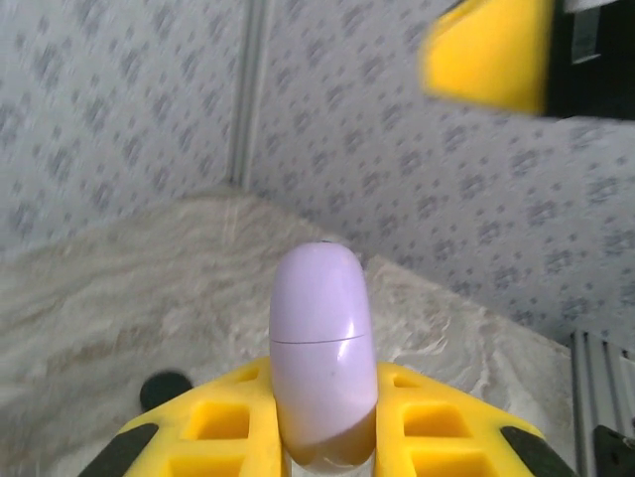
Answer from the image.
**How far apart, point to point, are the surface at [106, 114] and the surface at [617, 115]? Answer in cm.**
They're about 61.6 centimetres apart.

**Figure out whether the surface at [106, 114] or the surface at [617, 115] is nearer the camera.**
The surface at [617, 115] is nearer the lens.

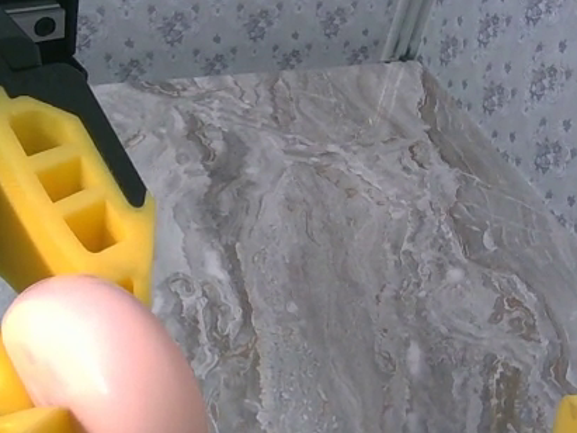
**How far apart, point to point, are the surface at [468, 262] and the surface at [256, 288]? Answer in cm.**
They're about 22.2 centimetres apart.

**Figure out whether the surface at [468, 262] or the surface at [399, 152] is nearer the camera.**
The surface at [468, 262] is nearer the lens.

